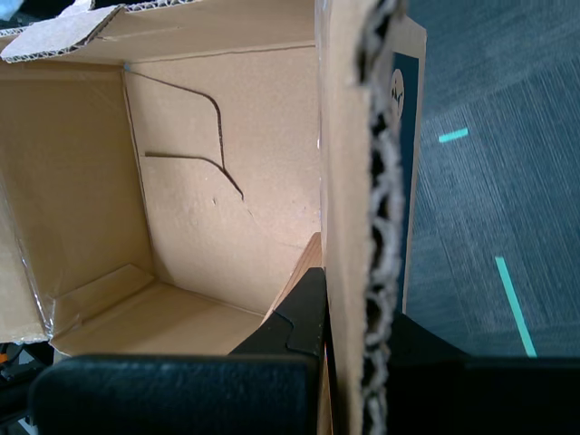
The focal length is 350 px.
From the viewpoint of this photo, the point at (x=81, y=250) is 0.259 m away.
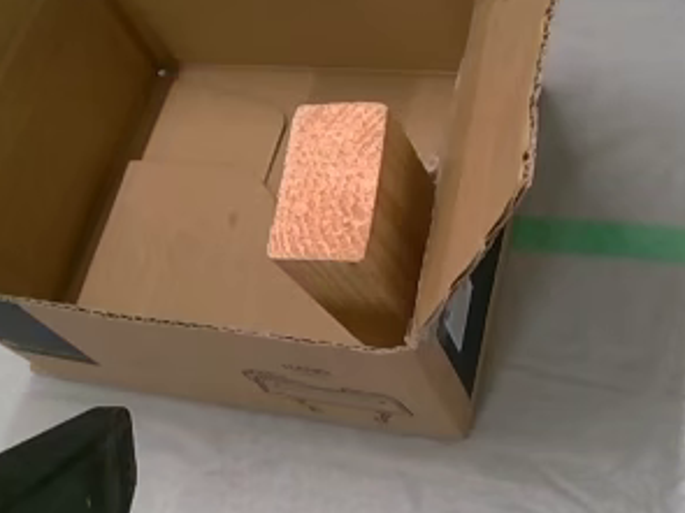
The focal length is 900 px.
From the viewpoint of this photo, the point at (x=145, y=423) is 0.434 m away.
